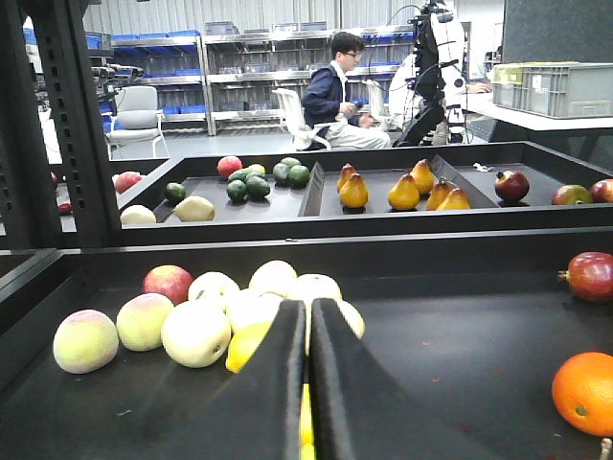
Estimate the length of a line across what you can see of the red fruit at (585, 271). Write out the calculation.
True size ≈ 7.1 cm
Endpoints: (585, 252), (585, 300)
Apparent size = 300 - 252 = 48 px
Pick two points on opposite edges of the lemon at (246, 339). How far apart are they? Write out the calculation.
True size ≈ 6.2 cm
Endpoints: (227, 368), (257, 323)
Apparent size = sqrt((257 - 227)^2 + (368 - 323)^2) = 54 px
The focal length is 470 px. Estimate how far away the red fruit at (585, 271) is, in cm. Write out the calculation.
Distance = focal length * true size / apparent size = 470 * 7.1 / 48 = 69.5 cm
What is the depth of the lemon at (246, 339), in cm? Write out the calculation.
Distance = focal length * true size / apparent size = 470 * 6.2 / 54 = 54.0 cm
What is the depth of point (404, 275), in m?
0.84
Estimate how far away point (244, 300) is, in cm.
64.4
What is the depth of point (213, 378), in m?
0.59
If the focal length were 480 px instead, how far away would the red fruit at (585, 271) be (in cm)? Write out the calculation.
Distance = focal length * true size / apparent size = 480 * 7.1 / 48 = 71.0 cm
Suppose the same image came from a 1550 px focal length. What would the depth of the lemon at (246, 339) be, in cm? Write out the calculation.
Distance = focal length * true size / apparent size = 1550 * 6.2 / 54 = 178.0 cm
